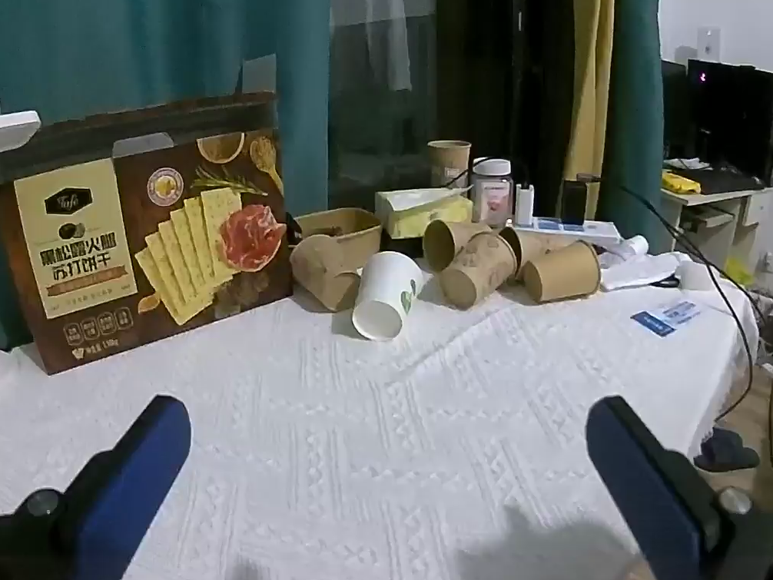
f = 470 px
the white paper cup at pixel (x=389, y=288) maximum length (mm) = 103
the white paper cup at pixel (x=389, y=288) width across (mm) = 60
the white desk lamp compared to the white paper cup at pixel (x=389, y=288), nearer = white desk lamp
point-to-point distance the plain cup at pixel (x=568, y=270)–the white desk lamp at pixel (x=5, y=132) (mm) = 615
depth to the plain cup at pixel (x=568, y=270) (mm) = 550
